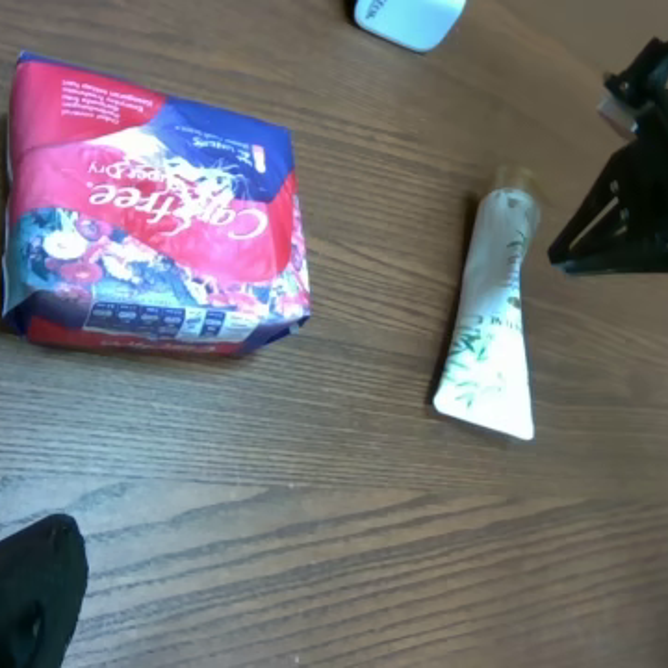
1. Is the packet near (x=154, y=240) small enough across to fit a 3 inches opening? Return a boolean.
False
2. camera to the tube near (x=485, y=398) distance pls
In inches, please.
Approx. 15.7 inches.
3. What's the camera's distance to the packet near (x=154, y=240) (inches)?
Approx. 10.1 inches.
